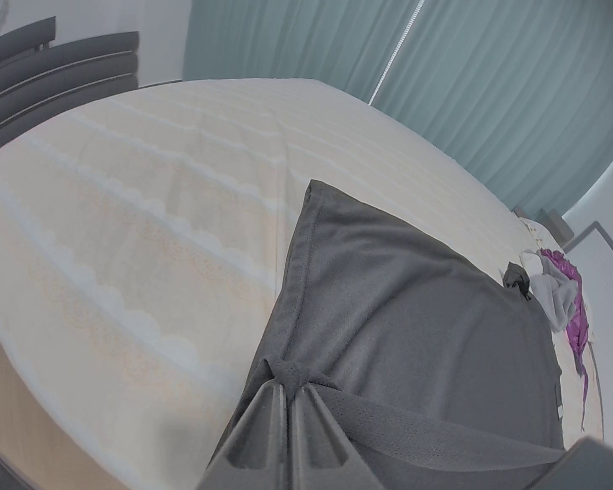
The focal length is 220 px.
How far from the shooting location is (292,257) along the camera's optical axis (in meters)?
0.17

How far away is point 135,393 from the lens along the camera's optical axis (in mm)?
77

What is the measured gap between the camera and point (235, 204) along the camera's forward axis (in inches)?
7.60

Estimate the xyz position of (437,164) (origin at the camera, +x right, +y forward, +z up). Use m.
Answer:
(0.460, 0.692, 0.290)

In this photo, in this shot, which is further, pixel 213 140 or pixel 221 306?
pixel 213 140

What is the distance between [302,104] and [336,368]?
0.61 m

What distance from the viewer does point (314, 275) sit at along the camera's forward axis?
16.8 centimetres

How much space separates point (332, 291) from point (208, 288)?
9.0 cm

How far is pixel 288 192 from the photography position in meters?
0.23

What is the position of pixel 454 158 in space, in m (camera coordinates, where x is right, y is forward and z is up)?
(1.018, 1.309, 0.618)

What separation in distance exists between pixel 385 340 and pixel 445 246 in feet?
0.59

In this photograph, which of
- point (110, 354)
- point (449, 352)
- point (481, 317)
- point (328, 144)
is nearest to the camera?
point (110, 354)

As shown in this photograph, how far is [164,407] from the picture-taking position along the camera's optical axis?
0.261 feet

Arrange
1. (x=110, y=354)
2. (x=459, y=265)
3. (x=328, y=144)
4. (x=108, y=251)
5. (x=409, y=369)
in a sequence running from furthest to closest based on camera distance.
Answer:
(x=328, y=144)
(x=459, y=265)
(x=409, y=369)
(x=108, y=251)
(x=110, y=354)

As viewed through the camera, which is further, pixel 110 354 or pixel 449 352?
pixel 449 352

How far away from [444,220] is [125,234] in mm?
453

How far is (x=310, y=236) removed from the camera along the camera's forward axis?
0.19 m

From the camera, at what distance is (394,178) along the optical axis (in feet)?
1.27

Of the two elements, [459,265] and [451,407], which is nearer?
[451,407]

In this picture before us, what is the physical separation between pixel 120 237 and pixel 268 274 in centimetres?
11.6

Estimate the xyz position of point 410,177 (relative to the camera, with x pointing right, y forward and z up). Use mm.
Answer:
(220, 437, 146)

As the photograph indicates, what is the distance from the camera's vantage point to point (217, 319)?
12.3 cm

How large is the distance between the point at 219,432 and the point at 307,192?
227mm
